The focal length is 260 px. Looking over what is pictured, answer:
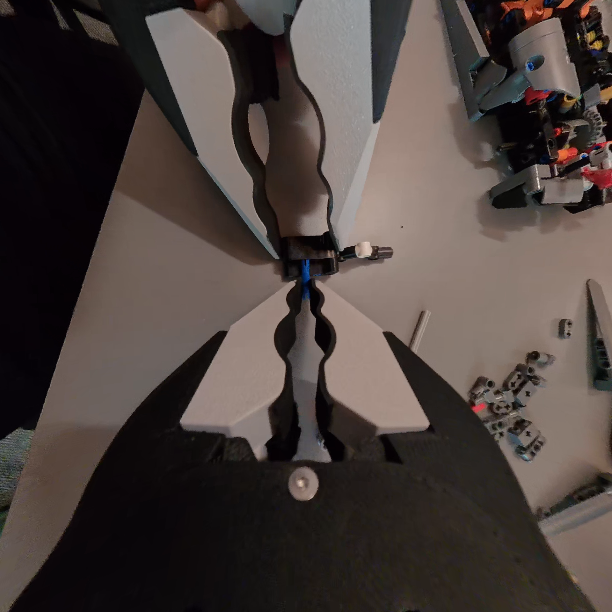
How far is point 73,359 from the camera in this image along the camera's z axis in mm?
135

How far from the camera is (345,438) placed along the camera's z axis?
0.238ft

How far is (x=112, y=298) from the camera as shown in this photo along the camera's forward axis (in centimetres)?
14.0

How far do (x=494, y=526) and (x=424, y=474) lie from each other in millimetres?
12

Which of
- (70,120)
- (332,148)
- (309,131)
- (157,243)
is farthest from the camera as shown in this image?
(70,120)

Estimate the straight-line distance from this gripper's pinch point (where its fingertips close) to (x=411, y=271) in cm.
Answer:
7.7

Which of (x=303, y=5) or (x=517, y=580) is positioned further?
(x=303, y=5)

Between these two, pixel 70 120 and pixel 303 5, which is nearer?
pixel 303 5

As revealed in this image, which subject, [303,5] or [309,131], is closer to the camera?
[303,5]

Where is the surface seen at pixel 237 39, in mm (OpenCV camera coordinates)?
(-25, -96, 93)

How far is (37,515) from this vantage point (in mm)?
129

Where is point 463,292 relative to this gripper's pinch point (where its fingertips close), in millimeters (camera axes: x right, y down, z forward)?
(112, 5, 31)

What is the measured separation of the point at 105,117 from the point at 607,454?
0.490 meters

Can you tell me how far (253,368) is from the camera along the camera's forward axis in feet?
0.259

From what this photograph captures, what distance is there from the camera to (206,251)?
15.1 centimetres

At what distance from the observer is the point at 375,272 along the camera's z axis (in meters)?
0.171

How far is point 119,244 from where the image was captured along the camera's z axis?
142 mm

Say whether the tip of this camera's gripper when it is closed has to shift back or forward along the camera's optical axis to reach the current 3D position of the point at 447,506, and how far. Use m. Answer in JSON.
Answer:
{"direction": "back", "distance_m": 0.106}

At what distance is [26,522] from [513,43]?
375 millimetres

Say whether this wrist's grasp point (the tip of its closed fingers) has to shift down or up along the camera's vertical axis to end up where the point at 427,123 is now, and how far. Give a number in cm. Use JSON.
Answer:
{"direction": "up", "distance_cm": 11.5}

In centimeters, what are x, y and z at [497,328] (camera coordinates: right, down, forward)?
(14.0, 1.7, 18.8)

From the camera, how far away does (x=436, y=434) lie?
0.204 feet

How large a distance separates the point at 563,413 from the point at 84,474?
318 mm

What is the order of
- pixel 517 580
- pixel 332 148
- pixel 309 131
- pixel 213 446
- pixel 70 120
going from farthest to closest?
1. pixel 70 120
2. pixel 309 131
3. pixel 332 148
4. pixel 213 446
5. pixel 517 580

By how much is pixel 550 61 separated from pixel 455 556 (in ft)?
0.784

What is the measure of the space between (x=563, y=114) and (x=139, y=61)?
0.858 feet

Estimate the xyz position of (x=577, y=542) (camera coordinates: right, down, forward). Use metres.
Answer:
(0.204, 0.177, 0.193)
